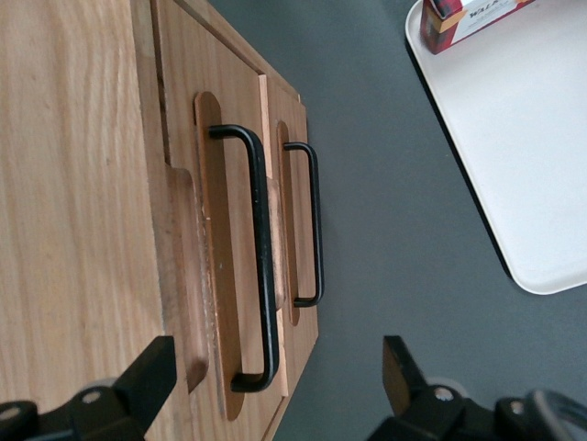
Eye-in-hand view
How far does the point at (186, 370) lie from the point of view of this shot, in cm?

18.8 centimeters

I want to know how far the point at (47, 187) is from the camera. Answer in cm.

17.8 centimeters

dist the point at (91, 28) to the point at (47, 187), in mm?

80 millimeters

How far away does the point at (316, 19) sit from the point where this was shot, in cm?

45.4 centimeters

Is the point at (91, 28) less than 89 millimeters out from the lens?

Nope

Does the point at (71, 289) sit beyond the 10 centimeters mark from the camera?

Yep

